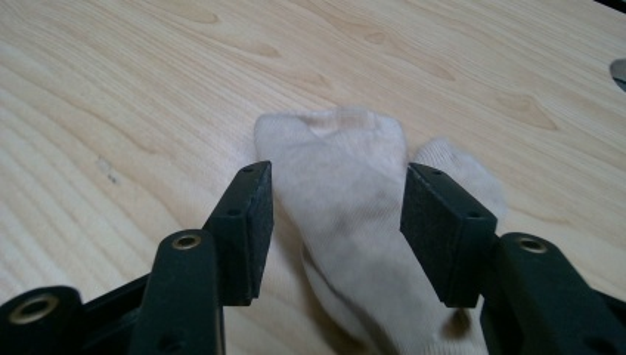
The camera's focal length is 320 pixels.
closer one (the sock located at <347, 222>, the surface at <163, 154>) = sock located at <347, 222>
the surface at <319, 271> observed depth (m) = 0.12
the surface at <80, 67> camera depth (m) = 0.18
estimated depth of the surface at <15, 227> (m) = 0.13
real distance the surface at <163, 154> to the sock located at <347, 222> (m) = 0.09
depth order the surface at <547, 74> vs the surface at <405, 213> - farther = surface at <547, 74>
